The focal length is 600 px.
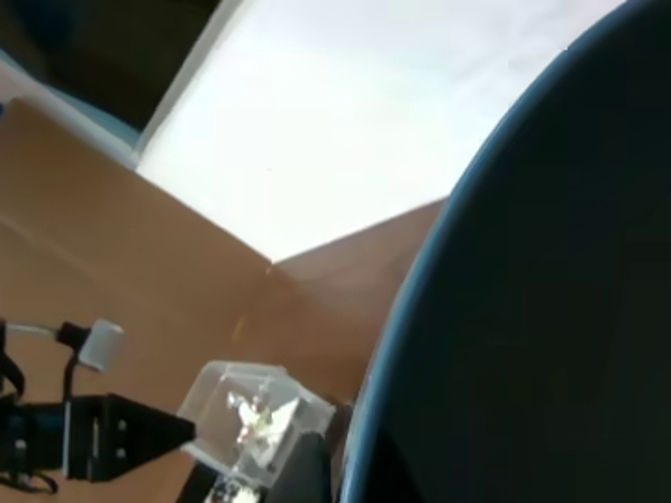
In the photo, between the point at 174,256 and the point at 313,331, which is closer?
the point at 313,331

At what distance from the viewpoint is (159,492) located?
1.10 m

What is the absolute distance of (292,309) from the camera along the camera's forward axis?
106.5 centimetres

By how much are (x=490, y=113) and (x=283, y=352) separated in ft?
1.73

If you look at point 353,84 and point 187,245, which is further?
point 187,245

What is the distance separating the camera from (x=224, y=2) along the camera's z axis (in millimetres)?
686

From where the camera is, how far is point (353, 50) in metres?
0.65

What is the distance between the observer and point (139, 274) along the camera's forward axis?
1197 millimetres

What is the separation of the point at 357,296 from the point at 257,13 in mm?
404

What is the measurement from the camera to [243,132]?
2.978 feet

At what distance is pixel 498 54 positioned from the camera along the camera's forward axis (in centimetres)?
56.8

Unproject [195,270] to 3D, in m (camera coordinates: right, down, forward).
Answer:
(-0.294, 0.041, 1.252)

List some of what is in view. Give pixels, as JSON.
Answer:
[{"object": "plate", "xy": [664, 304]}]

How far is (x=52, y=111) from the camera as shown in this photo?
1172 millimetres

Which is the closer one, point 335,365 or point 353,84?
point 353,84

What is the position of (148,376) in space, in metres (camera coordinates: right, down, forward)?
(-0.365, 0.244, 1.160)

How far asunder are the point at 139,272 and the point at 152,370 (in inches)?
7.74

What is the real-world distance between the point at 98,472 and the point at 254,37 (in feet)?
1.64
